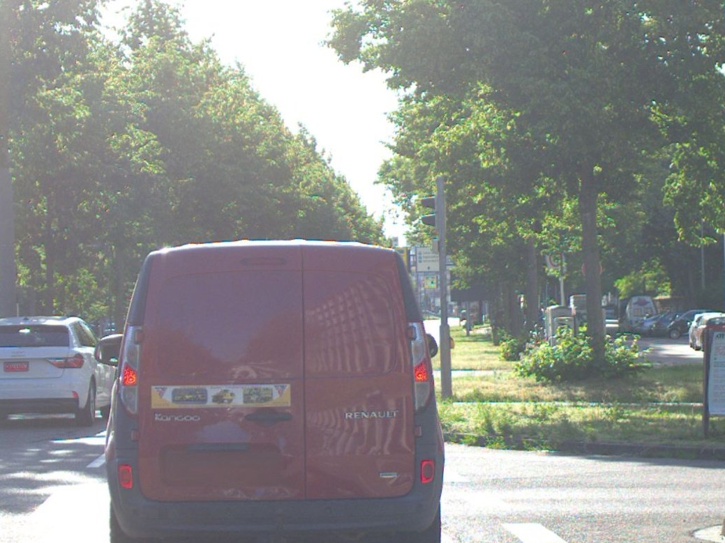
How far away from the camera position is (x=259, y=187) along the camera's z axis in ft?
236

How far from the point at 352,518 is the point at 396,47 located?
1035 inches

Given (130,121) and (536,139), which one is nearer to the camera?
(536,139)

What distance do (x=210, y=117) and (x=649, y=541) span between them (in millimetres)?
46574

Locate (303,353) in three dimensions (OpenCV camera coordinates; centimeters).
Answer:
(-29, 40, 1166)

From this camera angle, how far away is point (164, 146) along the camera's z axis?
59.5 metres

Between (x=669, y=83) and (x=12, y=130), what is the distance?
12.0 m

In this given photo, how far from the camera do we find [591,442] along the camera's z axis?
25013 mm

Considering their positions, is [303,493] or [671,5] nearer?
[303,493]

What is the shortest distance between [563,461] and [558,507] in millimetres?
5638

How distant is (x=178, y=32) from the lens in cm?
7014

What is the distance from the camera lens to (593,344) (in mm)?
40318

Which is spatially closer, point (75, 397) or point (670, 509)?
point (670, 509)

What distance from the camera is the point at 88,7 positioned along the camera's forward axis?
39917 millimetres

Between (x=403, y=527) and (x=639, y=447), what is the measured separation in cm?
1300

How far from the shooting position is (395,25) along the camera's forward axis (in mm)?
40975

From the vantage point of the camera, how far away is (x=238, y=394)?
38.2 feet

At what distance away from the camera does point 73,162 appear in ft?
140

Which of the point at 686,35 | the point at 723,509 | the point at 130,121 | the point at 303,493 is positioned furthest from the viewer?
the point at 130,121

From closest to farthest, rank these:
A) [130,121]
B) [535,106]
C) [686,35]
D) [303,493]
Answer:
[303,493] < [686,35] < [535,106] < [130,121]

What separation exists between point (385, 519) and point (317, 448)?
1.56ft

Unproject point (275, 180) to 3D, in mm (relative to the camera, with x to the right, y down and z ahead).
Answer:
(-2892, -3005, 79644)

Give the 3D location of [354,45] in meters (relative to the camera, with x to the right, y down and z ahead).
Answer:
(-0.15, -3.86, 41.14)
